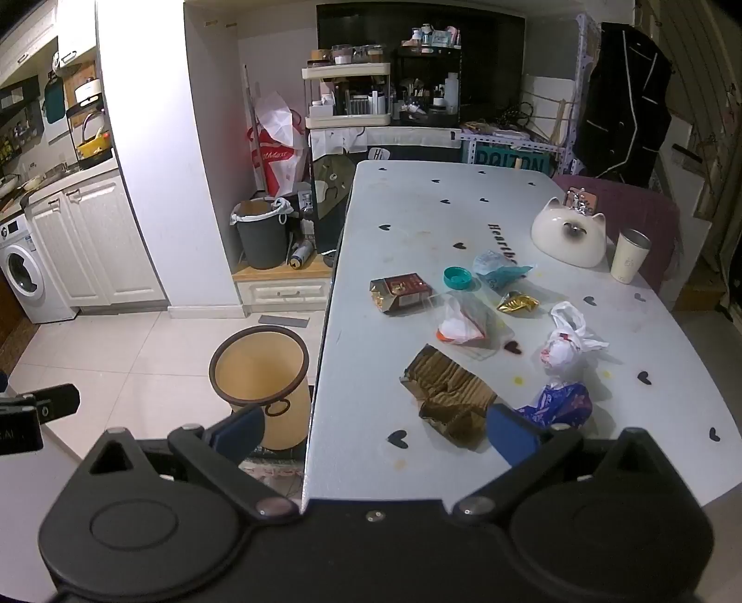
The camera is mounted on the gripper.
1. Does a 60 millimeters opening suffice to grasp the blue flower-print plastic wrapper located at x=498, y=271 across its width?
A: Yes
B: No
B: No
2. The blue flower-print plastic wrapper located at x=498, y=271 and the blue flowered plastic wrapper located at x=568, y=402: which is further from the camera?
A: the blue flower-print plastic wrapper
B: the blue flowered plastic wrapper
A: the blue flower-print plastic wrapper
